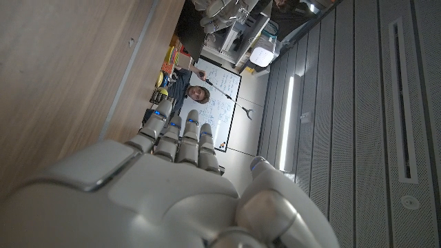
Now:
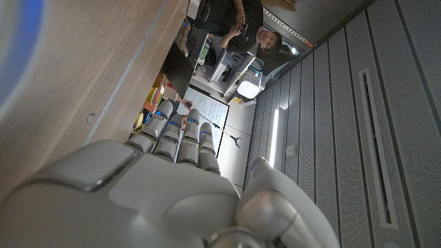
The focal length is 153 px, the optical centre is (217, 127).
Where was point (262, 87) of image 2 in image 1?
[277, 54]
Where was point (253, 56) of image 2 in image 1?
[267, 17]
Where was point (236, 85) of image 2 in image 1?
[248, 53]
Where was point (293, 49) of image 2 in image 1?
[311, 6]
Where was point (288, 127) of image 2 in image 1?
[304, 94]
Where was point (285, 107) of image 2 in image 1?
[301, 74]
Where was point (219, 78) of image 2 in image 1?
[230, 47]
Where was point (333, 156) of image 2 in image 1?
[352, 118]
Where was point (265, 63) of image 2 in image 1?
[280, 26]
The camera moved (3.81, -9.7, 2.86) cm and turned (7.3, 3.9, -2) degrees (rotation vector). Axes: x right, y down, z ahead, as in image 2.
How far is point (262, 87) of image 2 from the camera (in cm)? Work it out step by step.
Same point in image 1: (277, 54)
Lens distortion: small, but non-square pixels can throw off triangulation
Depth ≈ 253.6 cm
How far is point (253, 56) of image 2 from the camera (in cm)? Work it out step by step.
Same point in image 1: (267, 17)
Lens distortion: small, but non-square pixels can throw off triangulation
Depth ≈ 194.5 cm
